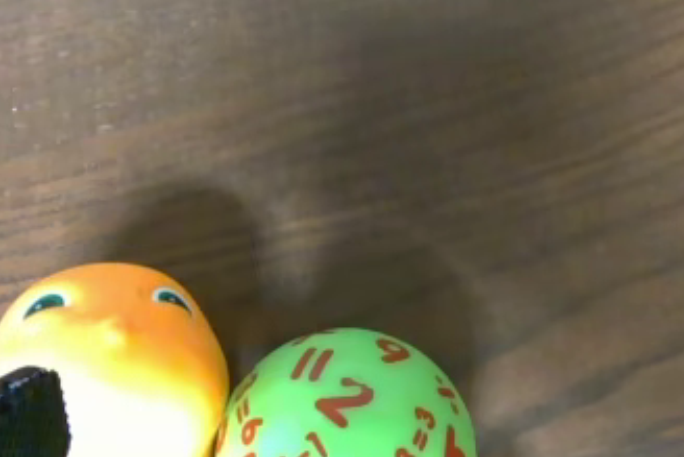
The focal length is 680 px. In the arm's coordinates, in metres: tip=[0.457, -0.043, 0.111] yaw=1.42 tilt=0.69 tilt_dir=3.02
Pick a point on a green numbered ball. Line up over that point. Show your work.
Green numbered ball: at (345, 437)
Going straight down, the gripper lands at: (384, 407)
Offset right in the image ≈ -0.009 m
Offset up in the image ≈ -0.006 m
Image right, in the arm's axes = (cos(yaw), sin(yaw)) = (cos(1.42), sin(1.42)) = (0.150, 0.989)
Image up, in the arm's axes = (-sin(yaw), cos(yaw)) = (-0.989, 0.150)
Move = offset right × image right + offset up × image up = -0.009 × (0.150, 0.989) + (-0.006) × (-0.989, 0.150) = (0.005, -0.010) m
Target = tip + move = (0.457, -0.043) + (0.005, -0.010) = (0.462, -0.053) m
Distance to move = √(0.005² + (-0.010)²) = 0.011 m
Lined up before moving (within 0.02 m)? 0.011 < 0.02, so yes
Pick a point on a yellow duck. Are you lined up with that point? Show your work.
Yellow duck: at (107, 324)
Going straight down, the gripper lands at: (384, 407)
Offset right in the image ≈ -0.064 m
Offset up in the image ≈ 0.018 m
Image right, in the arm's axes = (cos(yaw), sin(yaw)) = (cos(1.42), sin(1.42)) = (0.150, 0.989)
Image up, in the arm's axes = (-sin(yaw), cos(yaw)) = (-0.989, 0.150)
Move = offset right × image right + offset up × image up = -0.064 × (0.150, 0.989) + 0.018 × (-0.989, 0.150) = (-0.027, -0.061) m
Target = tip + move = (0.457, -0.043) + (-0.027, -0.061) = (0.430, -0.104) m
Distance to move = √((-0.027)² + (-0.061)²) = 0.067 m
Lined up (within 0.02 m)? 0.067 ≥ 0.02, so no
